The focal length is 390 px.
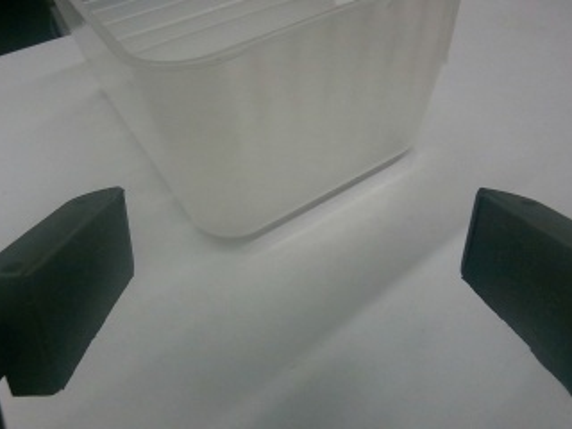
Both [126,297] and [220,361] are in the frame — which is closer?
[220,361]

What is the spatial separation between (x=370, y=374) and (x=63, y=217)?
0.361ft

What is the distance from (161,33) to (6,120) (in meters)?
0.133

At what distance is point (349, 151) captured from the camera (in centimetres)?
17.6

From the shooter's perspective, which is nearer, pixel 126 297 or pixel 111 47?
pixel 111 47

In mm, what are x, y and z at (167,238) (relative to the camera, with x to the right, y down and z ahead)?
(-58, 12, 187)

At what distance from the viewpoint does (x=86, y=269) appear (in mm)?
80

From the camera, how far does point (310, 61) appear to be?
0.129m

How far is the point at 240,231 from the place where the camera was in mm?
174

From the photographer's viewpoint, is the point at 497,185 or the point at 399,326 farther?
the point at 497,185

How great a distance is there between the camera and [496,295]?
87mm

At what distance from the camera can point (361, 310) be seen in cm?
15.4

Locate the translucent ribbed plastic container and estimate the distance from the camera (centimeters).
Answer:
(269, 108), 13.1 centimeters

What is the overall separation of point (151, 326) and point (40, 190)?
0.408ft

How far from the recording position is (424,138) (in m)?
0.230

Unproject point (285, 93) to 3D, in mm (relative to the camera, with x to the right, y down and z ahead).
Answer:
(0, -41, 131)

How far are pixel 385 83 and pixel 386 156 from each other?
0.048 meters

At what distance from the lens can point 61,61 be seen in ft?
1.144
